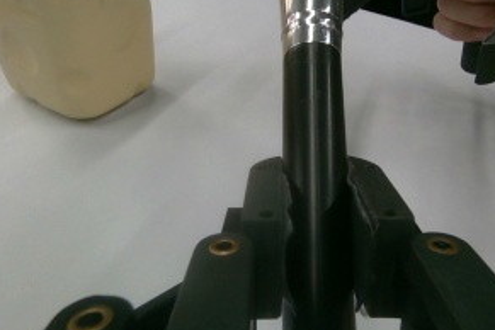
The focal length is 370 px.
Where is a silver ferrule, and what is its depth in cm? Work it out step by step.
Pixel: (313, 11)
Edge pixels: (282, 6), (343, 4)
Apparent size = √((343 − 282)² + (6 − 4)²) = 61 px
Physical size ≈ 1.5 cm
Distance from the camera = focal length × physical size / apparent size = 370 × 1.5 / 61 = 9.1 cm
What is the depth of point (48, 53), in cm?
21.5
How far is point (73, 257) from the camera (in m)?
0.181
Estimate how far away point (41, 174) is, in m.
0.216
